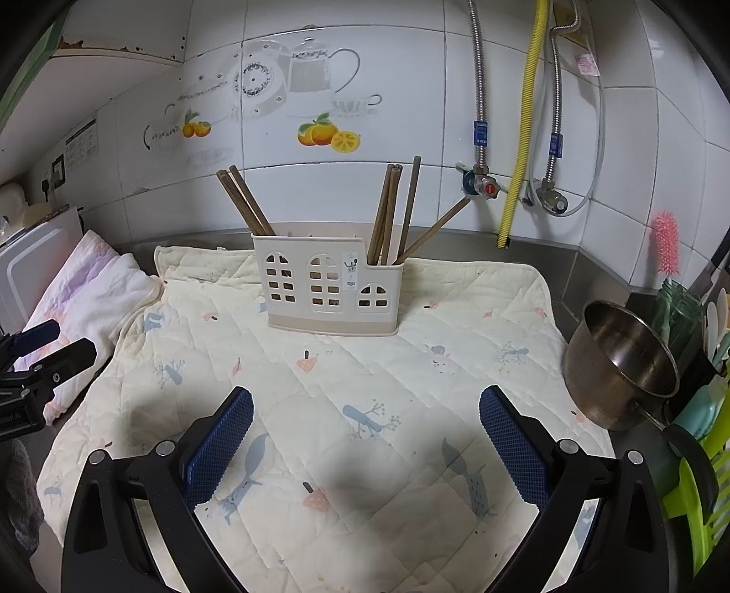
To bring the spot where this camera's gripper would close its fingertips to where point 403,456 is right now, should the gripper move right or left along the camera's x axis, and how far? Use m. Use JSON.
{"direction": "right", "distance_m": 0.036}

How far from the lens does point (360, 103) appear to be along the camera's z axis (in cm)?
35.0

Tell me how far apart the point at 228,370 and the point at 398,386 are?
0.216m

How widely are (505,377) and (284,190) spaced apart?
44.3 cm

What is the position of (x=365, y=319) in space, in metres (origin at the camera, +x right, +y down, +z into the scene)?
(0.002, 0.012, 0.382)

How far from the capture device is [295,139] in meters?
0.383

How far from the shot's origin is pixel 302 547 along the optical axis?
16.1cm

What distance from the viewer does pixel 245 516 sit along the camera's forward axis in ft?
0.584

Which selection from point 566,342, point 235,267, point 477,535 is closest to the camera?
point 477,535

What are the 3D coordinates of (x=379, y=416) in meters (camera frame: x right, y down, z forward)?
(0.016, 0.111, 0.280)

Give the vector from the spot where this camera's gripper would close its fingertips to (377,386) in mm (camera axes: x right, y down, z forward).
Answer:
(14, 51, 188)

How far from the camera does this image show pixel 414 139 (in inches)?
14.99

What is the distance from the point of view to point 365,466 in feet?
0.758

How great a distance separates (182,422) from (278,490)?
14.3 cm

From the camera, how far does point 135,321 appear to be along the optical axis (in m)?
0.369

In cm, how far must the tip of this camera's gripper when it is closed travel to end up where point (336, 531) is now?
15.3

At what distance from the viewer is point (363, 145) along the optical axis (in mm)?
390

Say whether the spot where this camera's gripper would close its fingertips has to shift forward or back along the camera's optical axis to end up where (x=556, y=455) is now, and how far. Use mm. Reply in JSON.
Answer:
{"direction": "back", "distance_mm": 72}

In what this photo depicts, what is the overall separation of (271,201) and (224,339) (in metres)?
0.244

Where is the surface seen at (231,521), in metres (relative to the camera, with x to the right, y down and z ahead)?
(-0.115, 0.182, 0.171)

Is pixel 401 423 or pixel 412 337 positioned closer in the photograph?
pixel 401 423

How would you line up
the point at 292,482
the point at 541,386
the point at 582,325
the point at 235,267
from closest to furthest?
the point at 292,482, the point at 582,325, the point at 541,386, the point at 235,267

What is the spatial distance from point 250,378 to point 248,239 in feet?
0.832

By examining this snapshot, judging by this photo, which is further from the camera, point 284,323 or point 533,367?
point 284,323

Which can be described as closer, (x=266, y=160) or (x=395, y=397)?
(x=395, y=397)

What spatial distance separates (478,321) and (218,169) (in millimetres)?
519

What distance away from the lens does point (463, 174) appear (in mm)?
406
